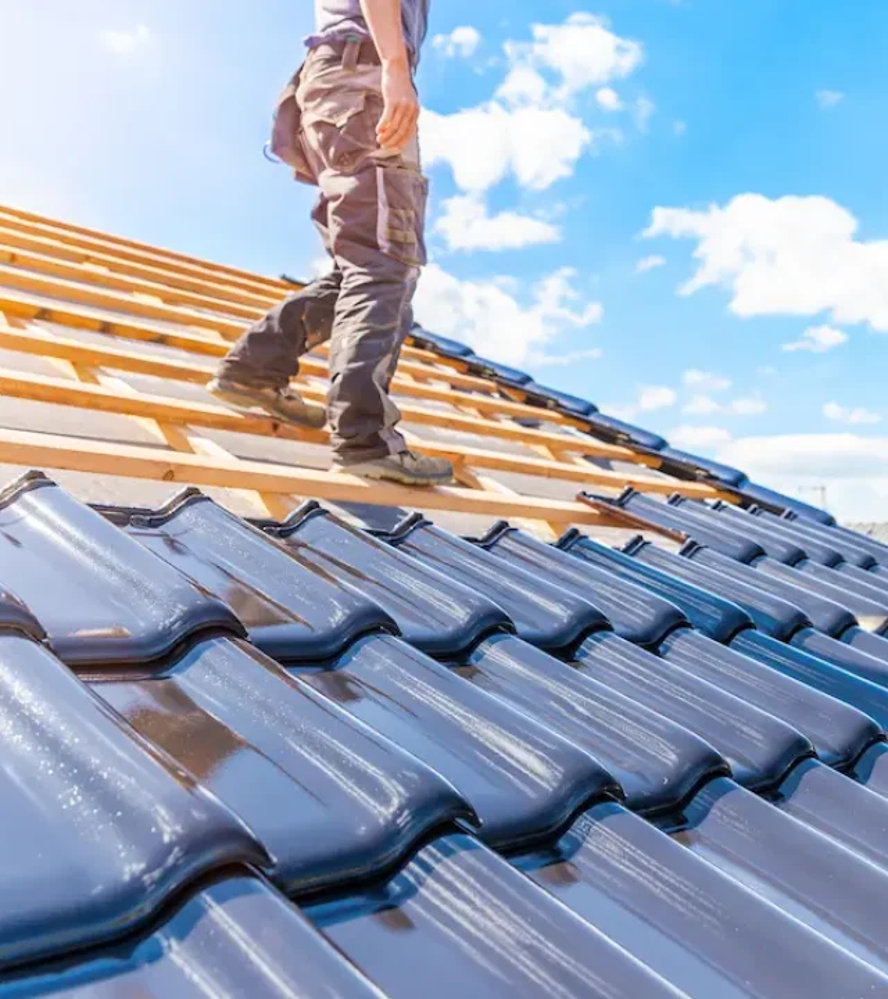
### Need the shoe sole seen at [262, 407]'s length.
0.9 feet

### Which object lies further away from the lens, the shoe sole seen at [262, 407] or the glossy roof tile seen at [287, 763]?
The shoe sole

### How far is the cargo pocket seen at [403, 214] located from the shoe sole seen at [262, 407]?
2.0 feet

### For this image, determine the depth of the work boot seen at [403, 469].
10.0 feet

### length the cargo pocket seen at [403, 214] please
0.7 feet

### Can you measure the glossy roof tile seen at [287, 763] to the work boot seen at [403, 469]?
4.3 feet

